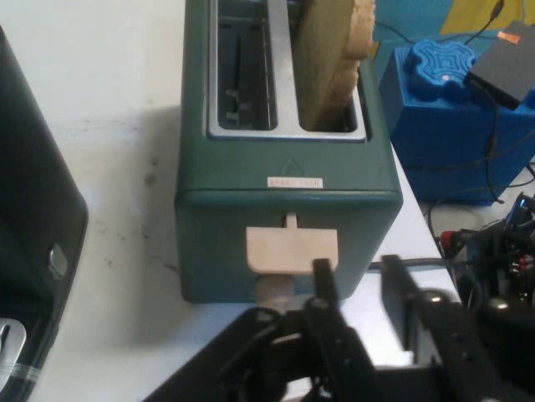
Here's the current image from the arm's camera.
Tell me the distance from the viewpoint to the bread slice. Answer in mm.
roughly 317mm
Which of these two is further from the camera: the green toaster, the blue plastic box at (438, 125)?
the blue plastic box
